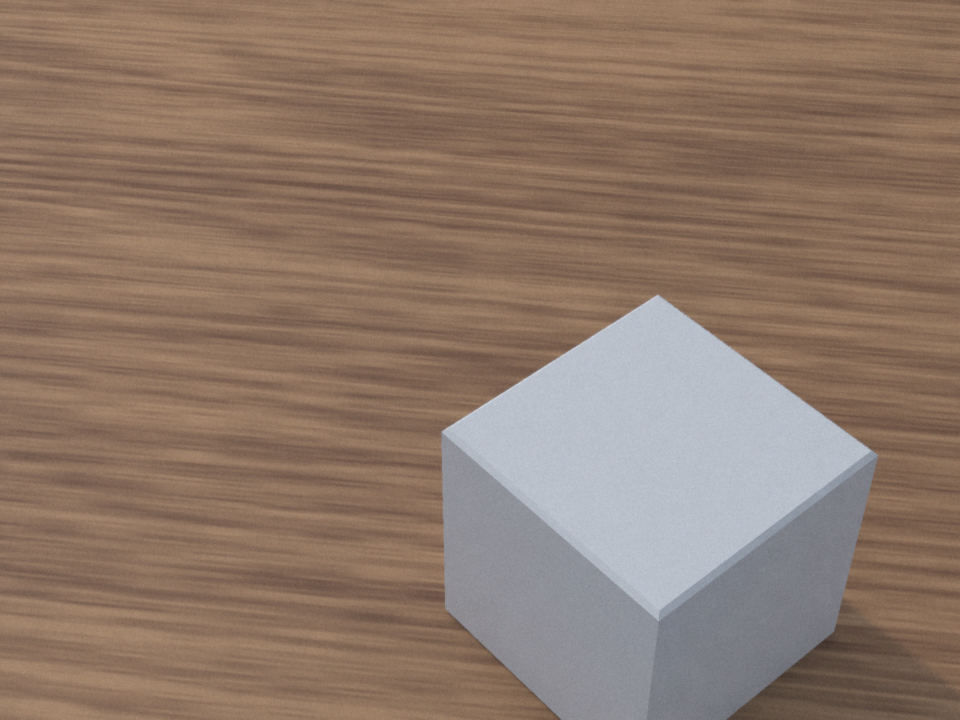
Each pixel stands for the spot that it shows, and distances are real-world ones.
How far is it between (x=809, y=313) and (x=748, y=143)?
0.203 feet

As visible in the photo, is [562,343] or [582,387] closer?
[582,387]

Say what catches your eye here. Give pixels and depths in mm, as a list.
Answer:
- block [650,524]: 275 mm

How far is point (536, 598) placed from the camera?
0.293 m

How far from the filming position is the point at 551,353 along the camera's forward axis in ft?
1.232

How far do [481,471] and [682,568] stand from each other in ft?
0.126

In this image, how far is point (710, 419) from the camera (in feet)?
0.955

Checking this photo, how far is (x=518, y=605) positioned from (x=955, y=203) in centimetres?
17.5

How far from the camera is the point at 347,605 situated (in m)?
0.328

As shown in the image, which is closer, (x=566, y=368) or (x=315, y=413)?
(x=566, y=368)

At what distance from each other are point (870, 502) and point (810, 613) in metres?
0.046

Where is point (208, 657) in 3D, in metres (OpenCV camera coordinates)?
(-0.051, 0.055, 0.319)

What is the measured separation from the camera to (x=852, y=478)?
0.933 ft

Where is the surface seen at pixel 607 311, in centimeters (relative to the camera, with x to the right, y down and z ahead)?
(2.9, -1.1, 38.5)

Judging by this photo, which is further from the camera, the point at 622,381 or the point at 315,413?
the point at 315,413

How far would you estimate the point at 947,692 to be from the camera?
31.4 centimetres

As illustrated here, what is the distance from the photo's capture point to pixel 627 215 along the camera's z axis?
40.8cm

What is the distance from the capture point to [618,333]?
30.6 cm
